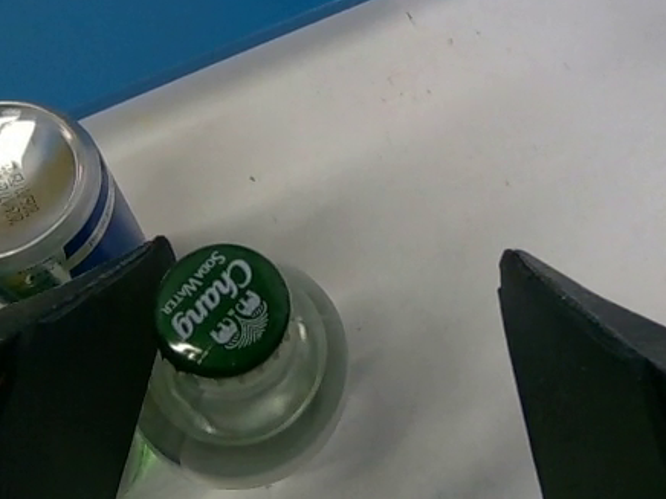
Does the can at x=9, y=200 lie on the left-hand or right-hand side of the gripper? Should be left.
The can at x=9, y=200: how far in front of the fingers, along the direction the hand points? The can at x=9, y=200: 1.0 cm.
